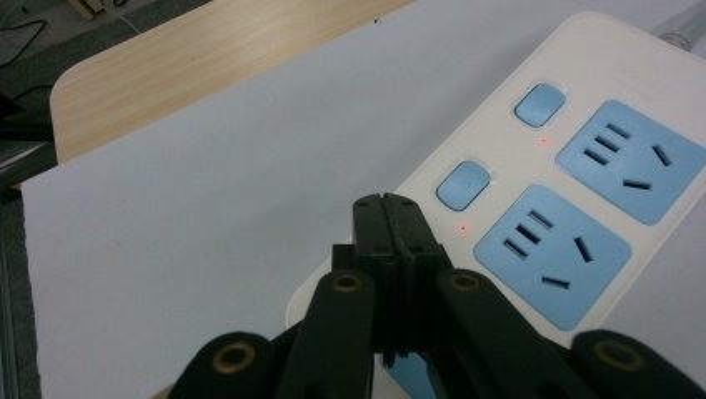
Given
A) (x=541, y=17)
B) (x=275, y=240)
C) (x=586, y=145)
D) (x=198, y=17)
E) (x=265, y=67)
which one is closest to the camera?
(x=586, y=145)

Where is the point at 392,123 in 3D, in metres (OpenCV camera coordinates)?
(0.018, -0.035, 0.167)

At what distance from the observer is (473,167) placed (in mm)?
121

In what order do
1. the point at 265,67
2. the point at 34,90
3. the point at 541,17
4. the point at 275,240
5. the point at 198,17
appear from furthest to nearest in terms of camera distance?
the point at 34,90
the point at 198,17
the point at 265,67
the point at 541,17
the point at 275,240

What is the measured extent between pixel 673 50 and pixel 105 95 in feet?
0.948

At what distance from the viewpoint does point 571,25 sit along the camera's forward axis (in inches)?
5.41

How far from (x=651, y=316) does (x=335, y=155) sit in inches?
5.23

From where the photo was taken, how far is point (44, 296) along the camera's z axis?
6.21 inches

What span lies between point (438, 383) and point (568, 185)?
78 millimetres

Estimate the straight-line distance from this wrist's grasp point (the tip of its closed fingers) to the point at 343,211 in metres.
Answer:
0.043

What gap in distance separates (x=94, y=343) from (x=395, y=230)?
0.461 feet

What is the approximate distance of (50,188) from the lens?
0.179 m

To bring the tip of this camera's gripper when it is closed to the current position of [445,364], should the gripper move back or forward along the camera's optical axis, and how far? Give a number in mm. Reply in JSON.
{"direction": "back", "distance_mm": 43}

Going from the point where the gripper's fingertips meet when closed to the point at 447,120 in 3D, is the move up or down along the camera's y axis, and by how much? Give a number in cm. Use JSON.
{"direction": "up", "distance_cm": 4.3}

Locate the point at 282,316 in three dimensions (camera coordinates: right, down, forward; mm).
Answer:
(-28, 46, 141)

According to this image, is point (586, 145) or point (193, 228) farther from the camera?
point (193, 228)

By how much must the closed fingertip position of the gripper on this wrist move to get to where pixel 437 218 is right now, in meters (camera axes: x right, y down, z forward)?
(0.017, -0.001, 0.003)

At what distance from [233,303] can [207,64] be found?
0.514 feet

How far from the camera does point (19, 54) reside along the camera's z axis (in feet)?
4.319

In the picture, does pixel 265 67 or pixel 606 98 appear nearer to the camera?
pixel 606 98

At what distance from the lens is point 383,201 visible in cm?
10.9

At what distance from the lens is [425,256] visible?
0.251 feet

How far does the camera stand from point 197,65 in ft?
0.742

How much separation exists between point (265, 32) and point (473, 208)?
0.184 m

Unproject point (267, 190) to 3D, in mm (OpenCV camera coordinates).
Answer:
(-39, -4, 162)

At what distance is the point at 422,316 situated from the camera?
0.079 metres

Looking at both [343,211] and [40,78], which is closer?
[343,211]
